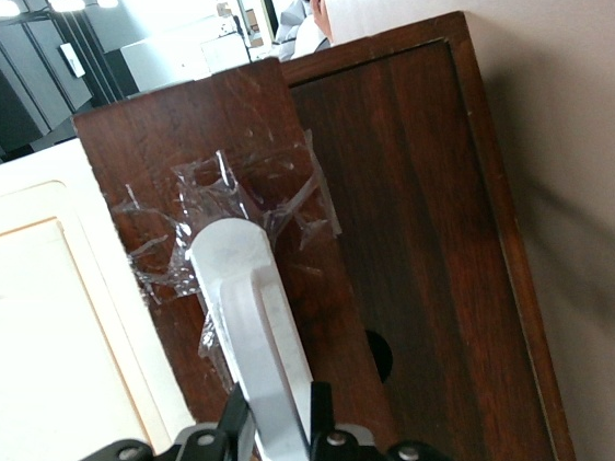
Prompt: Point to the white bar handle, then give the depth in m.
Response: (242, 297), 0.144 m

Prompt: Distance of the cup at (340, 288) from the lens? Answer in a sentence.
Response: I don't see any cup in this image.

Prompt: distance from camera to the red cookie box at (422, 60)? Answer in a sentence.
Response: I can't see the red cookie box here.

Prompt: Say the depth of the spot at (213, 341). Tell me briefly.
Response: 0.176 m, roughly.

